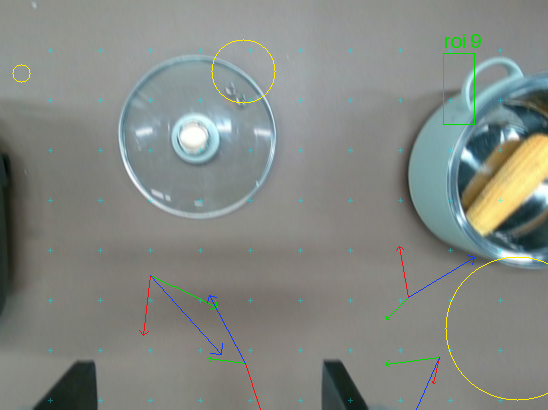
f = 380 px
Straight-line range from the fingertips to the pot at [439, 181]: 0.438 meters.
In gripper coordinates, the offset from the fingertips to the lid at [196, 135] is 0.043 meters left, 0.153 meters up and 0.382 meters forward.
